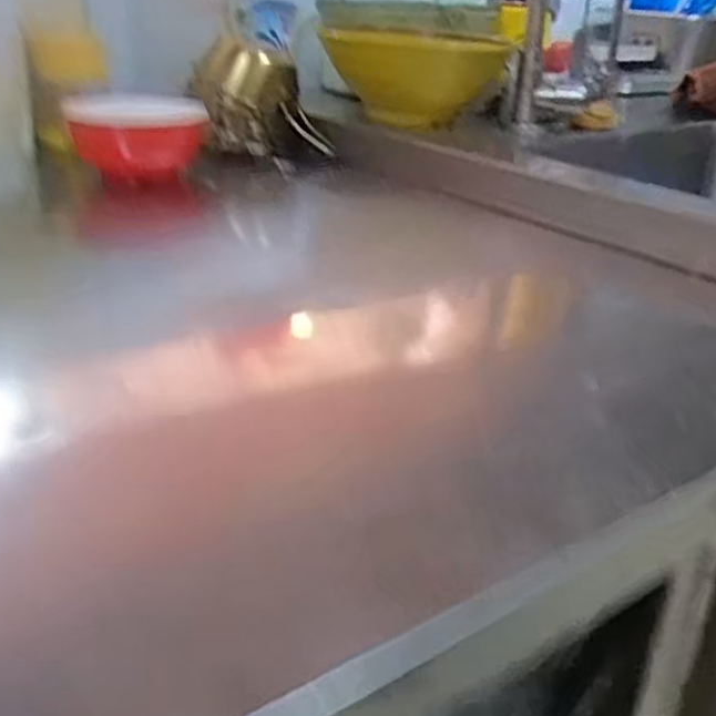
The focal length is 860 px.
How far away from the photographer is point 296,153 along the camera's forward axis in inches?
29.93

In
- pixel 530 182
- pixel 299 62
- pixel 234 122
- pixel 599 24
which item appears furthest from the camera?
pixel 599 24

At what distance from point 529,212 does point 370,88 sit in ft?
0.867

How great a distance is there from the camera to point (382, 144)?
75.0cm

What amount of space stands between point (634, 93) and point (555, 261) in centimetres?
50.2

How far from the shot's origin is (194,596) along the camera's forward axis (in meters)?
0.695

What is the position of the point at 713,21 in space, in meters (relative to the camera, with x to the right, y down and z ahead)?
(0.475, -0.450, 1.151)

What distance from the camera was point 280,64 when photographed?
75.9 centimetres

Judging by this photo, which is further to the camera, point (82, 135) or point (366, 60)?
point (366, 60)

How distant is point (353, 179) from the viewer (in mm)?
764

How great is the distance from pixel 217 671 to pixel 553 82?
580mm

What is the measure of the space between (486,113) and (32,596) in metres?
0.593

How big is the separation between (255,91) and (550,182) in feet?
1.035

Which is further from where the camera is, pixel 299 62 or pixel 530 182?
pixel 299 62

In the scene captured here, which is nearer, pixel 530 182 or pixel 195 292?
pixel 530 182

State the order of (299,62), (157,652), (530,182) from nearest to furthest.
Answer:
(530,182) → (157,652) → (299,62)

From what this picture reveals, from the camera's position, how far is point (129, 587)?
0.683 m

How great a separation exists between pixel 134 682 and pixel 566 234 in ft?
1.570

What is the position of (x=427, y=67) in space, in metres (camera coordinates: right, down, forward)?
(0.061, -0.255, 0.751)

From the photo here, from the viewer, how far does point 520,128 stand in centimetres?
77.3

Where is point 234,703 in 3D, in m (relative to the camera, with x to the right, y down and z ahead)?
(-0.100, 0.279, 0.697)

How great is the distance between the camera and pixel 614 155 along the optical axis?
0.815 metres

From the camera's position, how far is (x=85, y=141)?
66.2 centimetres
